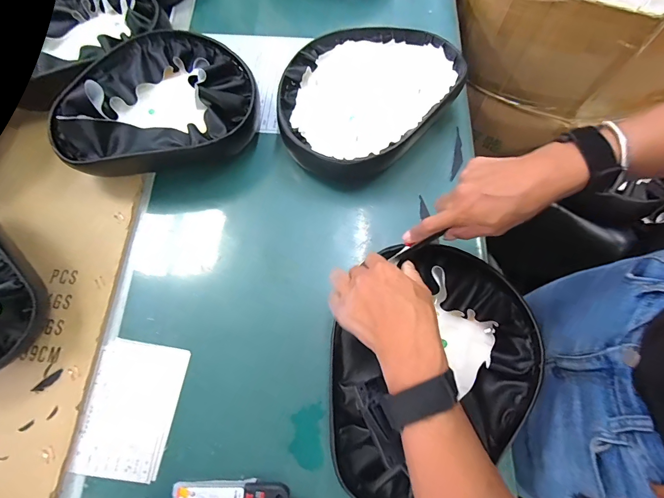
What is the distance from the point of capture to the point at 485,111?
812 millimetres

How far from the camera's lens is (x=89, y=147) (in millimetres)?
451

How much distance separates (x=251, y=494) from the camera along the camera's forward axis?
382 millimetres

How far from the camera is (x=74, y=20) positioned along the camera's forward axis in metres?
0.569

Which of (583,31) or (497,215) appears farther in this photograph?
(583,31)

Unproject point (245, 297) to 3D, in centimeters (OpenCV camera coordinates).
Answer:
(-11.9, 6.7, 46.9)

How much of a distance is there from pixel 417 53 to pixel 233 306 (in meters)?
0.483

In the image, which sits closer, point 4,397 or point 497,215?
point 497,215

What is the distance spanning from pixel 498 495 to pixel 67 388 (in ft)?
1.581

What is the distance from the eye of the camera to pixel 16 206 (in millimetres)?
505

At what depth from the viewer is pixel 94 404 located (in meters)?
0.425

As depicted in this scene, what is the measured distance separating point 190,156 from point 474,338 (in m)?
0.468

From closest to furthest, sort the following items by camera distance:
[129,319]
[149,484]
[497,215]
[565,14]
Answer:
[497,215] < [149,484] < [129,319] < [565,14]

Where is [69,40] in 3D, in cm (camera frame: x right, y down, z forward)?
(-43.9, -35.0, 57.1)

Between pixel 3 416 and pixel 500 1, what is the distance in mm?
988

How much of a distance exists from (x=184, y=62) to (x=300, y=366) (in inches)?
19.23

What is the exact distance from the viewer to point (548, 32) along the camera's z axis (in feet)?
2.049

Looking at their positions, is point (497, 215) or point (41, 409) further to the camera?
point (41, 409)

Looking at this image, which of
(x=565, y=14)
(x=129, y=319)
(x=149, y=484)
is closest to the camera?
(x=149, y=484)

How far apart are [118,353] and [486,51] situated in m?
0.857

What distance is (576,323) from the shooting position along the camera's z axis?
16.29 inches

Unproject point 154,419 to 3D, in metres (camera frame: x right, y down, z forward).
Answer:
(-0.218, 0.210, 0.420)

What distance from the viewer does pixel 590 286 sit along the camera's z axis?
435 mm
